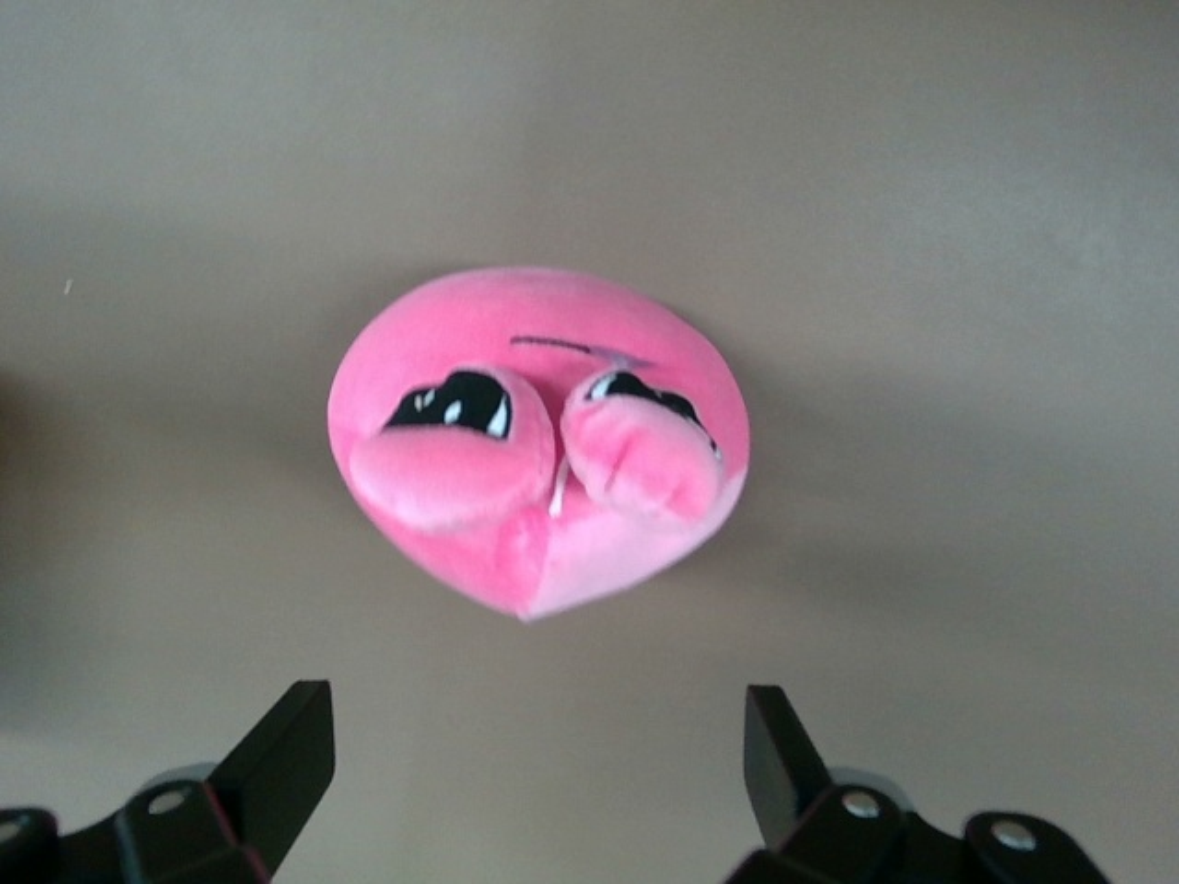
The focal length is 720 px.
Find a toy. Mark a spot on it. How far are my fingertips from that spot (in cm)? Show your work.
Where the fingertips would meet: at (547, 704), depth ~ 16.4 cm
Toy: at (538, 431), depth ~ 21.2 cm
Ahead = object depth - fingertip depth = 21.2 - 16.4 = 4.8 cm
Right of the fingertips ~ -0.6 cm
Down from the fingertips ~ -6.4 cm
Straight-line distance = sqrt(ahead**2 + right**2 + down**2) = sqrt(4.8**2 + (-0.6)**2 + (-6.4)**2) = 8.0 cm
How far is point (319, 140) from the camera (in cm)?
34.8
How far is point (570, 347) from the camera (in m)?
0.25
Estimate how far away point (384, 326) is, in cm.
28.8
